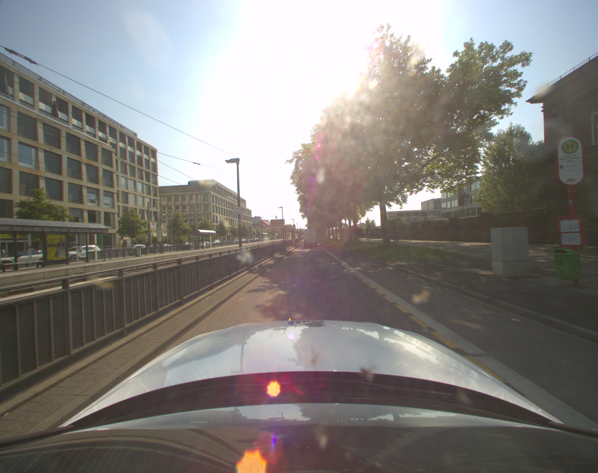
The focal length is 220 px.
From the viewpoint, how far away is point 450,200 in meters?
78.3

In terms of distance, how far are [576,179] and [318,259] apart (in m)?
11.3

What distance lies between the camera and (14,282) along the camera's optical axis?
10115 millimetres

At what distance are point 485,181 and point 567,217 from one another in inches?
1300

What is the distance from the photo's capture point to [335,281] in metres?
7.46

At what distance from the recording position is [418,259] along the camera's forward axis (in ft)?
38.9

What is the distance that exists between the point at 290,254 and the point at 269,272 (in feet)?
34.6

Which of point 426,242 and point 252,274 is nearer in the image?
point 252,274

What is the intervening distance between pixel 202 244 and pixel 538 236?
1540 inches

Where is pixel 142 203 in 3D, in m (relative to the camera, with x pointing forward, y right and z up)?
(63.09, -45.27, 8.69)

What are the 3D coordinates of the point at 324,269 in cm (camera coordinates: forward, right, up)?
(1040, 98, -156)

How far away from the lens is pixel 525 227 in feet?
21.8

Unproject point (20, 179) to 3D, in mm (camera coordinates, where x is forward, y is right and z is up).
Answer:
(27938, -35250, 6866)

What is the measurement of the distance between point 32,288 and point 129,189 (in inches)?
2426

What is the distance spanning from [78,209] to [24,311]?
4333 centimetres

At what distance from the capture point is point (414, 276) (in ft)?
26.6

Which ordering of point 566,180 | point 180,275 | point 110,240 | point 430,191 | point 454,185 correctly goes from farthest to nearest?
point 110,240 → point 430,191 → point 454,185 → point 566,180 → point 180,275

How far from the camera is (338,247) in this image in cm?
2617

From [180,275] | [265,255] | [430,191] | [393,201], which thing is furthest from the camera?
[393,201]

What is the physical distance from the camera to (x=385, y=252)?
1537 cm

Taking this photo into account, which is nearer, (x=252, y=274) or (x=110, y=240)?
(x=252, y=274)

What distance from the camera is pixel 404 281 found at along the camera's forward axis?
24.1 feet
